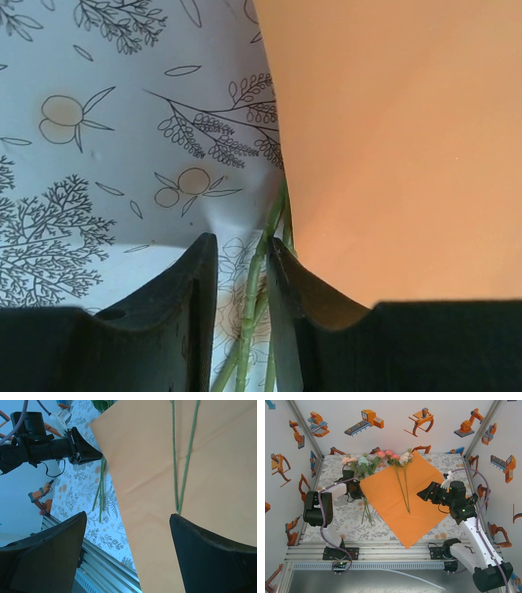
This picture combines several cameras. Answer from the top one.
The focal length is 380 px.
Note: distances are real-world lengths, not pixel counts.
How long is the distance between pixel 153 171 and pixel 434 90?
11.3cm

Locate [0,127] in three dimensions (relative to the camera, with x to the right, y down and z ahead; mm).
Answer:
(-74, -19, 103)

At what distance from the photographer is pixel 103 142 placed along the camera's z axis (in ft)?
0.382

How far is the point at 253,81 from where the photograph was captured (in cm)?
12.6

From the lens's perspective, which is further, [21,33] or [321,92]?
[321,92]

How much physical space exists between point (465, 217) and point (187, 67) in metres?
0.163

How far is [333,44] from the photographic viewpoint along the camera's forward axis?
12.9cm

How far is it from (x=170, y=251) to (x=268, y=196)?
0.142 feet

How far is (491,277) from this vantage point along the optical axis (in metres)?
0.244

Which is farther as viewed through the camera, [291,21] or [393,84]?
[393,84]

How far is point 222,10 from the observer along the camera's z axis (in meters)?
0.112

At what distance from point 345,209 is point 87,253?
0.105 metres

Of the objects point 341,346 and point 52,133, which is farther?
point 52,133

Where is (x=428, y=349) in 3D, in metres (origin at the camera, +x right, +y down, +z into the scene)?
(0.014, 0.013, 0.032)

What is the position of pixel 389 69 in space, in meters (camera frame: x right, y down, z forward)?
(0.047, -0.046, 0.142)

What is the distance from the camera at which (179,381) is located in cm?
6.8

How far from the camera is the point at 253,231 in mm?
157

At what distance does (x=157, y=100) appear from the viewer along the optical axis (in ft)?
0.383

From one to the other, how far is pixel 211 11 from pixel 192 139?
0.040 metres

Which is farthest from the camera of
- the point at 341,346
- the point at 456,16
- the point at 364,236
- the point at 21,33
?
the point at 364,236

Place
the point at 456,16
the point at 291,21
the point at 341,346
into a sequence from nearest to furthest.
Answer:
the point at 341,346
the point at 291,21
the point at 456,16

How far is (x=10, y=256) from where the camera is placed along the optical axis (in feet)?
0.402

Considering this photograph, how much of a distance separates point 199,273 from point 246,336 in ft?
0.314
